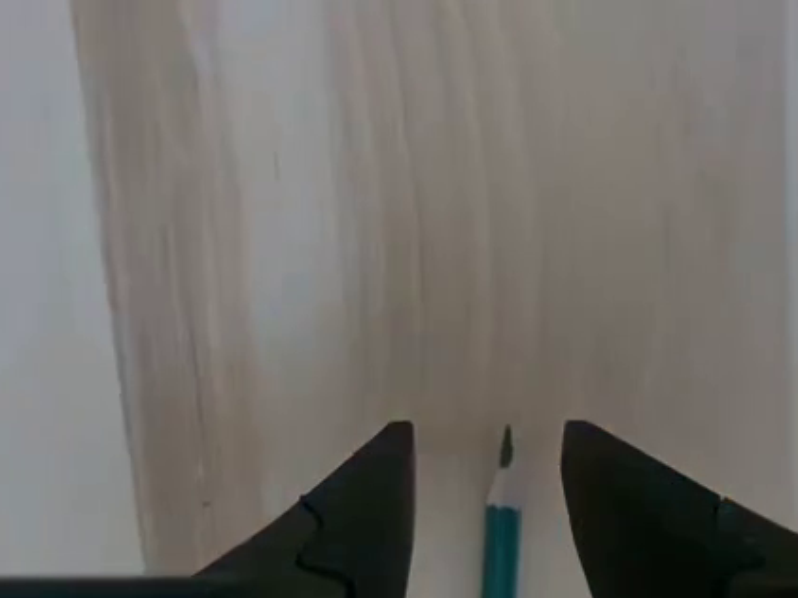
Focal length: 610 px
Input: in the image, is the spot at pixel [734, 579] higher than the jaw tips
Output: No.
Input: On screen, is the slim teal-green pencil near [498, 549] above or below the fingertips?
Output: Below.
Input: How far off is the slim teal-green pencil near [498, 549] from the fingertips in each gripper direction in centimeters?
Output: 0.4 centimeters right, then 4.0 centimeters down, then 2.4 centimeters forward.
